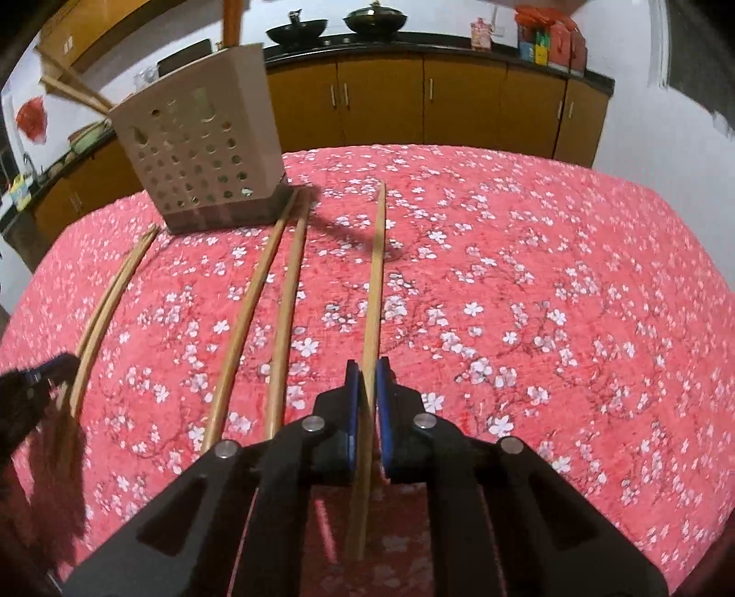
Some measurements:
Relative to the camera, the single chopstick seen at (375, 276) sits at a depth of 17.1 cm.
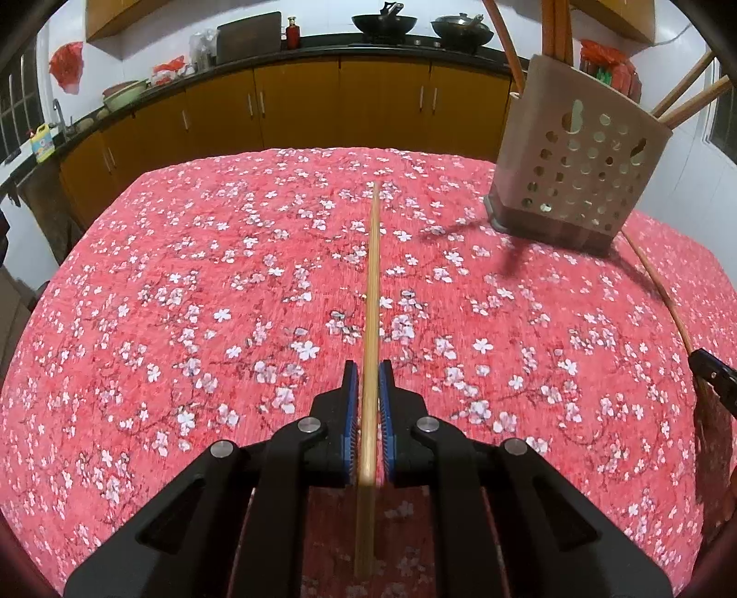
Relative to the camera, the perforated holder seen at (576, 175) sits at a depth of 15.2 cm.
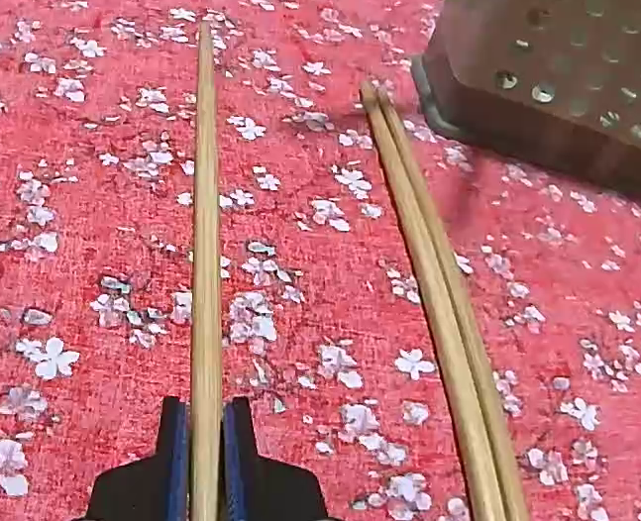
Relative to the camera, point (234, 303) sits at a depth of 15.4 cm.
